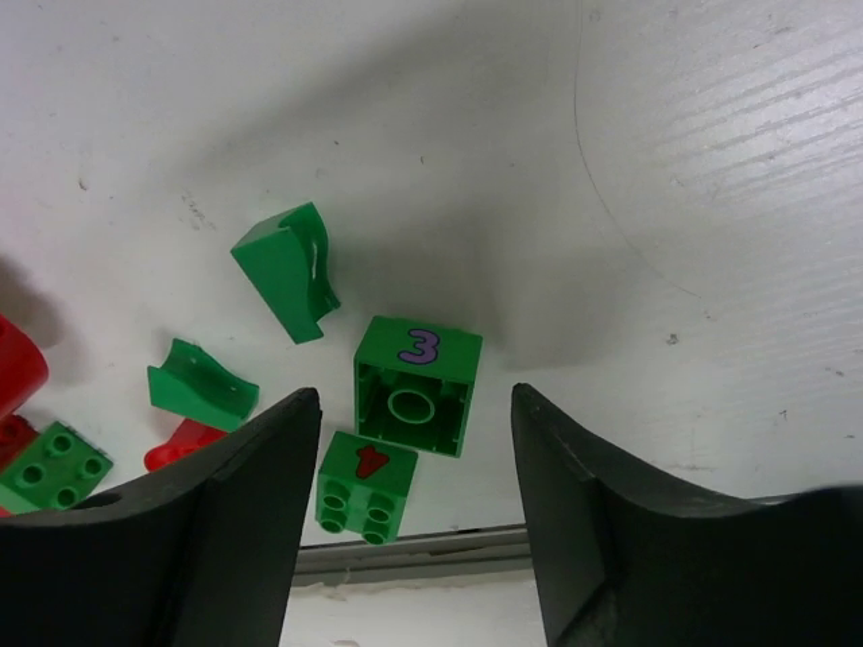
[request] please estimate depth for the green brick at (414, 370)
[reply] About 5.3 inches.
